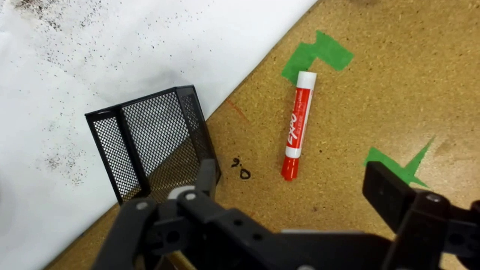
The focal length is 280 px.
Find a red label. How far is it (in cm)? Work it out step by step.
Location: (299, 119)
Edge pixels: (292, 147), (303, 88)
Size in the image = sqrt((303 - 292)^2 + (147 - 88)^2) = 60 px
Real size ≈ 6.2 cm
Distance = focal length * real size / size in the image = 280 * 6.2 / 60 = 28.9 cm
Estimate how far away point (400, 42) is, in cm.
27.2
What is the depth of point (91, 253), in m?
0.371
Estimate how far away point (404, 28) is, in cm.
26.9
